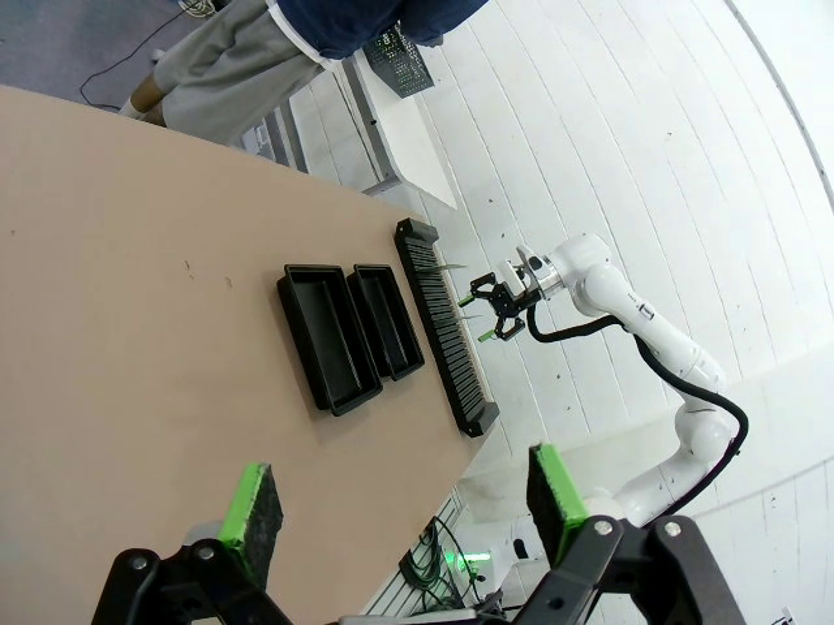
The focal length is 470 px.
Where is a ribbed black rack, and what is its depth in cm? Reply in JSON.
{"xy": [415, 237], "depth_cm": 102.0}
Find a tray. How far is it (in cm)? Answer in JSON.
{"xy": [326, 328], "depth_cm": 62.7}
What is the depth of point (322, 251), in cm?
69.0
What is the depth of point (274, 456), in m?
0.454
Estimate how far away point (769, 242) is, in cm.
166.2
